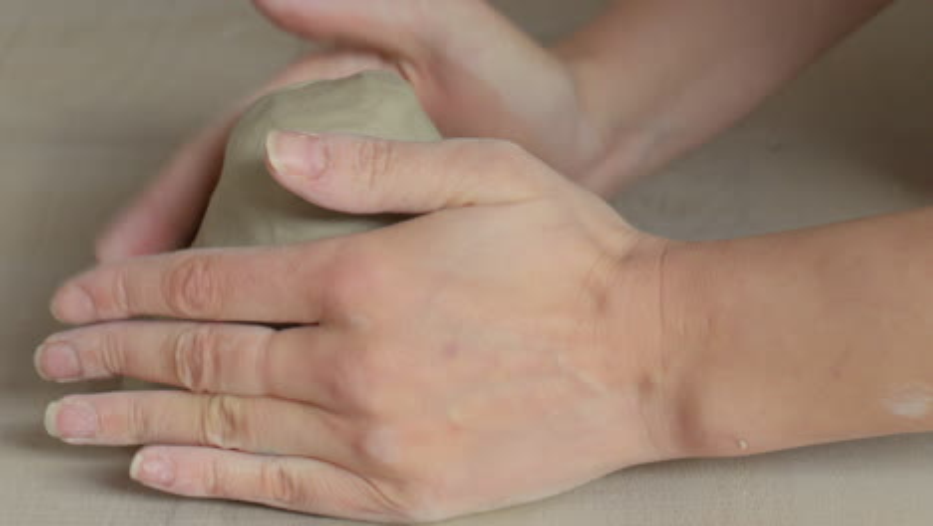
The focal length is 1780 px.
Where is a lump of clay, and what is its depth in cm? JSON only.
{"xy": [304, 112], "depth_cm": 50.4}
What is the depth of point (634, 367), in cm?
46.9
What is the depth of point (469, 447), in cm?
46.4
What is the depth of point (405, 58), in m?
0.552
